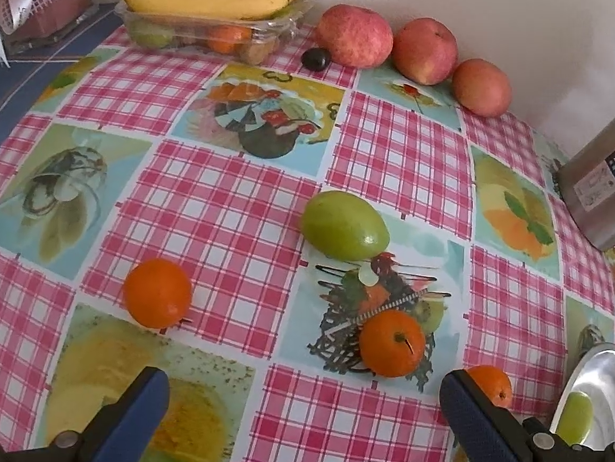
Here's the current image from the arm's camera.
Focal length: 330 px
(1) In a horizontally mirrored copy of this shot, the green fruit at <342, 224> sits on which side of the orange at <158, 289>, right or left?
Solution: Left.
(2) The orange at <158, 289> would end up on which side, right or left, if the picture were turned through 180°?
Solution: Right.
